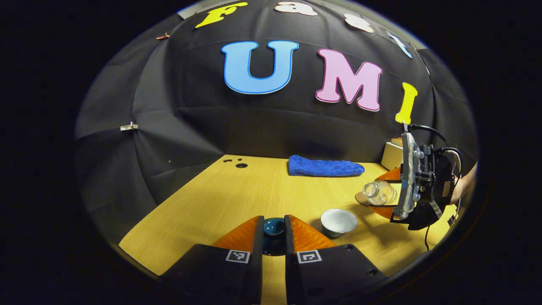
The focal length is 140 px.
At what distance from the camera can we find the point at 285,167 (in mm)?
591

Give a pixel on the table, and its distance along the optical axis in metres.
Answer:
(212, 199), 0.336 metres

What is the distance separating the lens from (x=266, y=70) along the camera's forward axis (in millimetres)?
462

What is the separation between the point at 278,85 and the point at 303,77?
120mm

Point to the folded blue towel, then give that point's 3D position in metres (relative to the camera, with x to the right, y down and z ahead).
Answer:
[325, 167], at (0.255, 0.067, 0.591)

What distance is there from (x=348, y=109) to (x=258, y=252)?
0.675m

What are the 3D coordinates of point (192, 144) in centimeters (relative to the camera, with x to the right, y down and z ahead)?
(-41.1, -6.1, 60.9)

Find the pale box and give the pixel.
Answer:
(391, 154)

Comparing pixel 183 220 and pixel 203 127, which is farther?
pixel 203 127

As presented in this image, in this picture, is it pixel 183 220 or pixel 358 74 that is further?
pixel 358 74

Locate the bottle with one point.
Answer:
(378, 192)

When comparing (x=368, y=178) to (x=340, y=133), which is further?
(x=340, y=133)

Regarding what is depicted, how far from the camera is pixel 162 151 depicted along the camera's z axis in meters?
0.512

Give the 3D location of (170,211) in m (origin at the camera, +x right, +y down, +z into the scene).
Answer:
(-0.261, 0.167, 0.247)

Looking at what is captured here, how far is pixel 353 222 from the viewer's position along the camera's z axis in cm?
20.3

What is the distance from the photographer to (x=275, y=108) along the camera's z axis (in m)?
0.554

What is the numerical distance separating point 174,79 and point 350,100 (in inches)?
34.64

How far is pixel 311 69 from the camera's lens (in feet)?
1.489

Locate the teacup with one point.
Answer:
(338, 221)

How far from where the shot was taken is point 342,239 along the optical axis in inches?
8.00

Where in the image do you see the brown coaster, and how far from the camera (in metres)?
(360, 199), 0.340 metres

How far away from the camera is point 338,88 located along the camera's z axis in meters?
0.487

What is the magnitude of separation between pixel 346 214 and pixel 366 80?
0.668m
